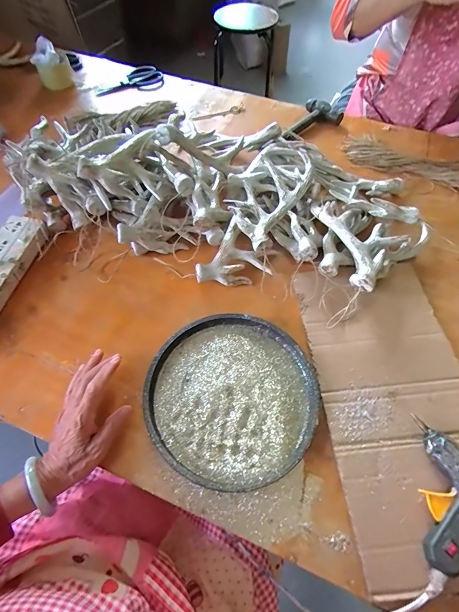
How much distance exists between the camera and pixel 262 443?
404mm

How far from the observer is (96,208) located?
0.514 meters

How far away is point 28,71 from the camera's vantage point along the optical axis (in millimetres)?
935

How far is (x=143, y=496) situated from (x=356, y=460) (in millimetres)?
321

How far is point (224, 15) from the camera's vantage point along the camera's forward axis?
153.6 centimetres

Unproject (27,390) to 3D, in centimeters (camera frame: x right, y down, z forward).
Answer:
(-29.6, 12.4, 45.7)

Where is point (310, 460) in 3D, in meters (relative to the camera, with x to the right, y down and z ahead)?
(0.103, 0.198, 0.399)

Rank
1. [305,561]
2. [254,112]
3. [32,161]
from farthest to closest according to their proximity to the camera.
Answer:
[254,112] → [32,161] → [305,561]

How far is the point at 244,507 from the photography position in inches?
14.93

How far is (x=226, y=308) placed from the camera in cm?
51.3

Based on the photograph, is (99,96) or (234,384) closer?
(234,384)

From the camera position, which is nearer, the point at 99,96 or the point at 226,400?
the point at 226,400

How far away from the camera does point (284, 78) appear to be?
7.217 feet

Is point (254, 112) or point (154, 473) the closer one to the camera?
point (154, 473)

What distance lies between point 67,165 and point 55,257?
0.521ft

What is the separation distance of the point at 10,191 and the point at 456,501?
0.898 m

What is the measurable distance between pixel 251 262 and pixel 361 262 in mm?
173

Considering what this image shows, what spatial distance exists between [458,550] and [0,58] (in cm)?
148.5

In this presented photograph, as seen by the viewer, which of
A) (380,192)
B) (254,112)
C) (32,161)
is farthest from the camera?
(254,112)

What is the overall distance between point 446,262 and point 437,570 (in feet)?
1.465

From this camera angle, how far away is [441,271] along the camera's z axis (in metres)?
0.538

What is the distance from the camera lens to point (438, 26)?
0.705 m

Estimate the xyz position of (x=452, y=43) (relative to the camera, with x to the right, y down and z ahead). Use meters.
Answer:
(0.513, -0.605, 0.717)
